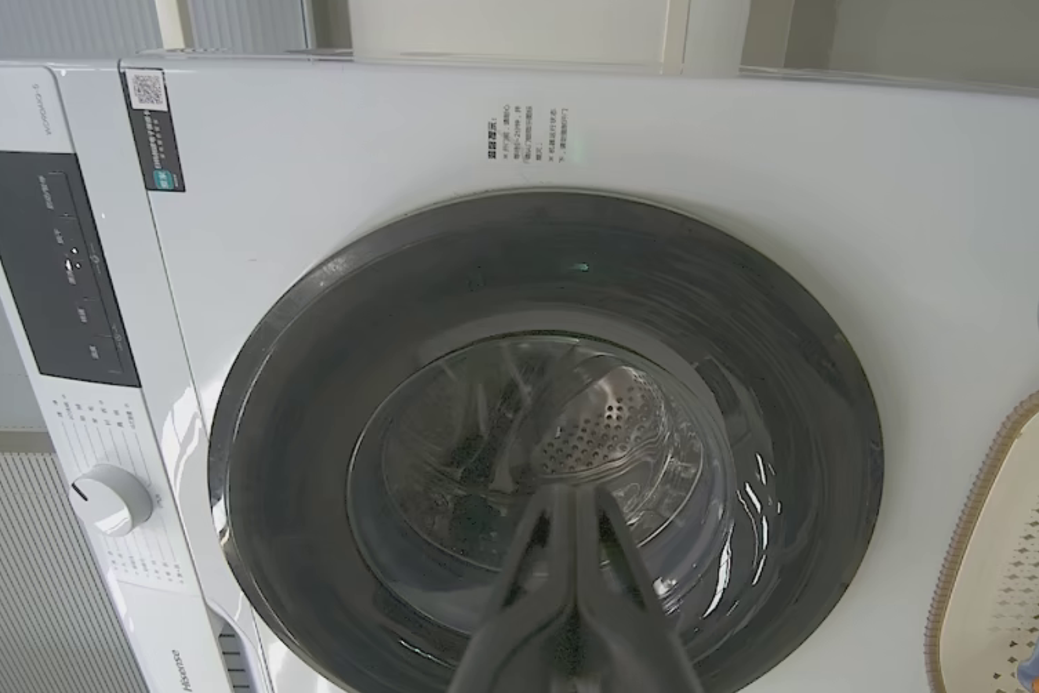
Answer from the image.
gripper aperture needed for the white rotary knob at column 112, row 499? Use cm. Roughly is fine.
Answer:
5cm.
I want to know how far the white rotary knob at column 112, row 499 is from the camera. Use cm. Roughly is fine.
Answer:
49cm.
